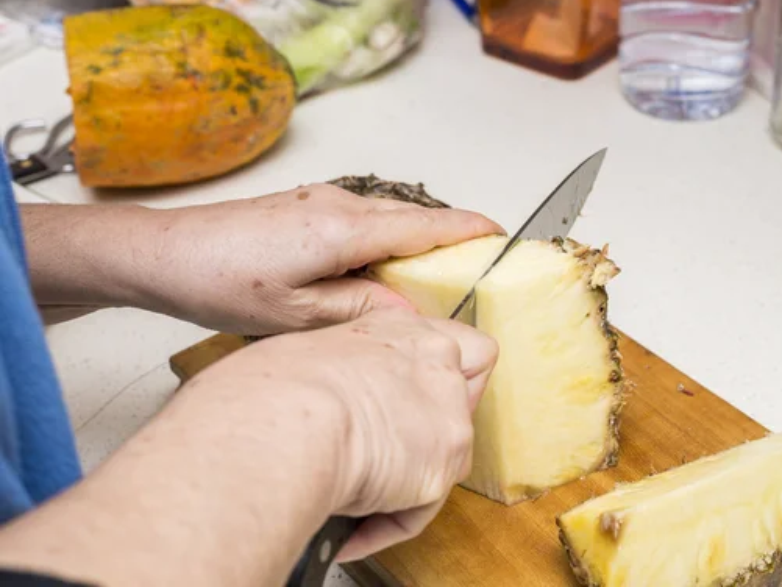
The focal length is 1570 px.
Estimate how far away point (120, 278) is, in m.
0.737
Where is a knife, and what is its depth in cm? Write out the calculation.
Pixel: (550, 216)
Edge pixels: (450, 319), (606, 149)
Size in pixels = √((606 - 450)² + (319 - 149)²) = 231 px
Actual size ≈ 11.4 cm
Depth = focal length × actual size / size in pixels = 1570 × 11.4 / 231 = 77.5 cm
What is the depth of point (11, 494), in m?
0.580
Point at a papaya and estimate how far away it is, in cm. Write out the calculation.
Pixel: (170, 96)
Edge pixels: (71, 96), (295, 92)
Size in pixels = √((295 - 71)² + (96 - 92)²) = 224 px
Actual size ≈ 14.0 cm
Depth = focal length × actual size / size in pixels = 1570 × 14.0 / 224 = 98.1 cm
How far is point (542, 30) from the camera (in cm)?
111.5
